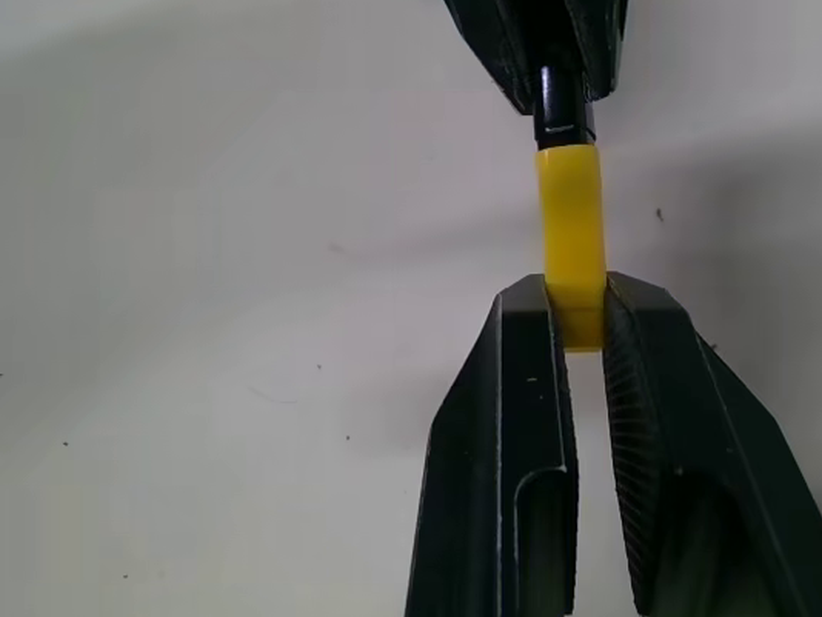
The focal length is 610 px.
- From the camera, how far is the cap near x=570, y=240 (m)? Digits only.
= 0.093
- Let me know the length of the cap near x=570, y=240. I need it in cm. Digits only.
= 3.2
